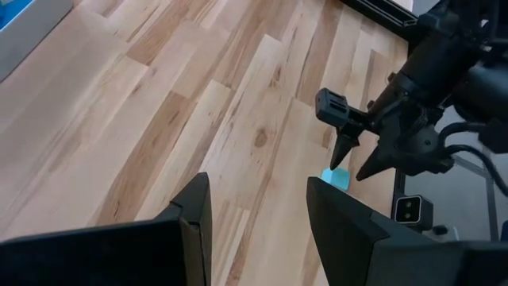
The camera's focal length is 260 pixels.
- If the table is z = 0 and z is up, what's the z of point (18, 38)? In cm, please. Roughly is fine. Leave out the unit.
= 3
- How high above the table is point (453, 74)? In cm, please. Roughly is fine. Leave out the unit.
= 21
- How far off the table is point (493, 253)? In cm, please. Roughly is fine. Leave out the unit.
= 33
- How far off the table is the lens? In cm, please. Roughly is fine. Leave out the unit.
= 35
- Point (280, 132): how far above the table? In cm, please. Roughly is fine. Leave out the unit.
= 0
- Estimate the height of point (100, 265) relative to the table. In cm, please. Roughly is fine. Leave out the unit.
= 30
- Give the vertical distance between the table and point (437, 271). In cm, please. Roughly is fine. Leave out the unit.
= 32
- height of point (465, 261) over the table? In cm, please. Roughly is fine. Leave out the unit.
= 32
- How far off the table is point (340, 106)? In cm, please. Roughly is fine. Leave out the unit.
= 13
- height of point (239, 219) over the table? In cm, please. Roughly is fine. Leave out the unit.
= 0
